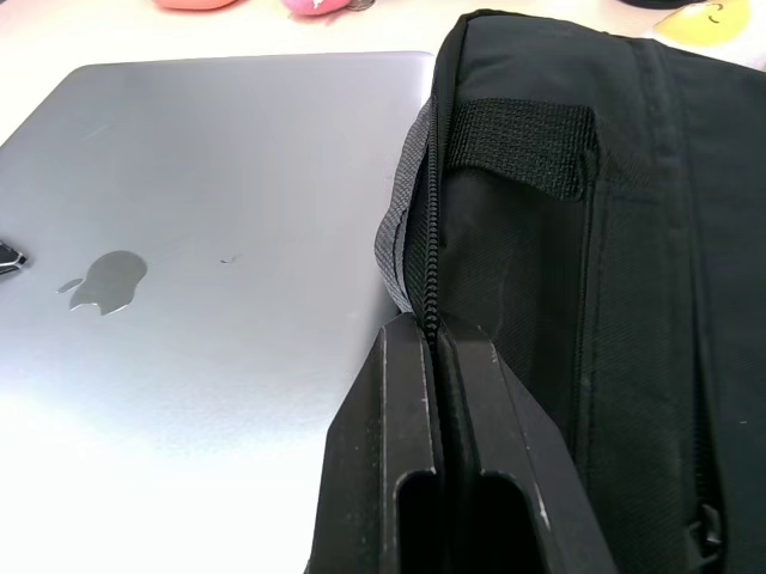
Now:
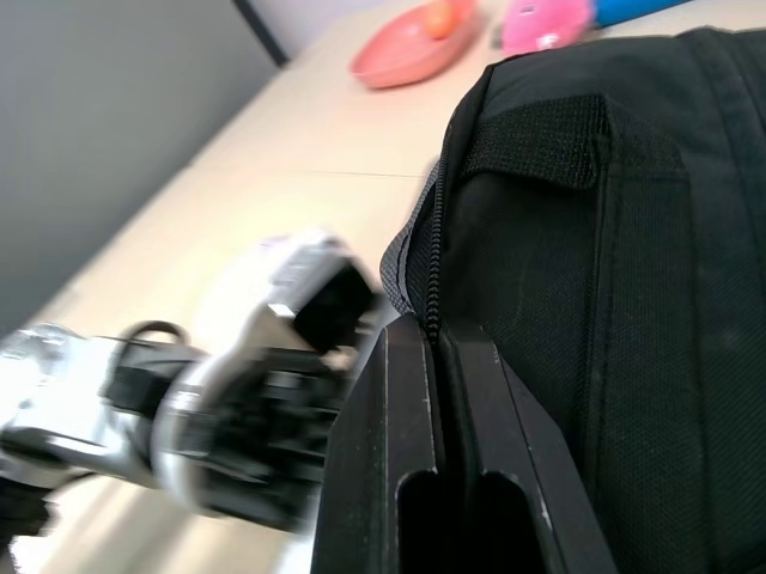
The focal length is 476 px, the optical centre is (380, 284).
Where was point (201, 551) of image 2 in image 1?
out of view
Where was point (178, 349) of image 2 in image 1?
out of view
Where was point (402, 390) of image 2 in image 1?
on the gripper
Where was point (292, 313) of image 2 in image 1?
out of view
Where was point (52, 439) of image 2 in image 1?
out of view
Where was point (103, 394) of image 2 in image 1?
out of view
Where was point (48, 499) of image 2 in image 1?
out of view
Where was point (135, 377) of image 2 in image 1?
out of view
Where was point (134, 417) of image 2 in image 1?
out of view
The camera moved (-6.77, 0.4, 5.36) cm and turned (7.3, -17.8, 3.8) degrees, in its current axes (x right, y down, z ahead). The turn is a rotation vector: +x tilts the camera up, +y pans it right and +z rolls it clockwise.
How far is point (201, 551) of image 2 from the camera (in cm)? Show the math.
Same point in image 1: out of view, so can't triangulate
Depth ≈ 25.3 cm
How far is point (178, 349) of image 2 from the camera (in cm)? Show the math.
Same point in image 1: out of view, so can't triangulate
Depth ≈ 22.4 cm
